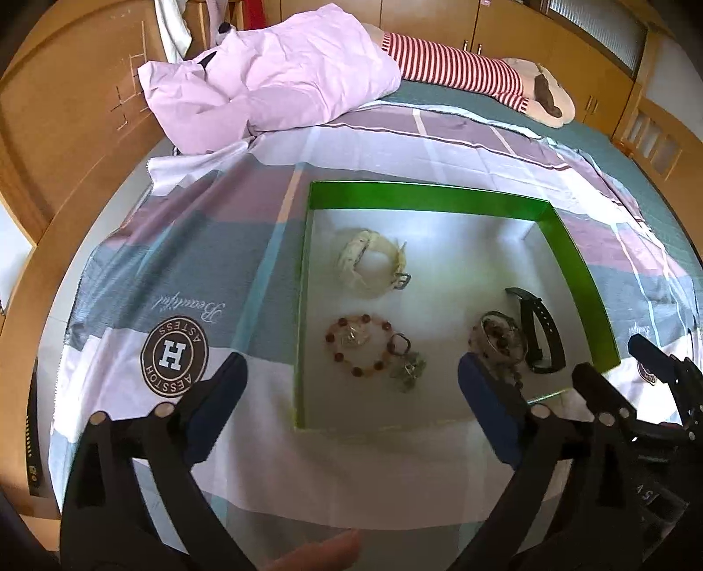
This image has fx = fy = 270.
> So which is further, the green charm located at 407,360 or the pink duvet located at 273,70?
the pink duvet
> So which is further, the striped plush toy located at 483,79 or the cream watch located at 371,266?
the striped plush toy
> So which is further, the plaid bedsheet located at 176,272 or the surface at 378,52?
the surface at 378,52
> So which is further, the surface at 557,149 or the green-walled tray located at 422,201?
the surface at 557,149
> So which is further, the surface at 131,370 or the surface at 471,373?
the surface at 131,370
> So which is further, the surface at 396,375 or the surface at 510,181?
the surface at 510,181
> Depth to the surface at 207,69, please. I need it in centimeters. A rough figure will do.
35 centimetres
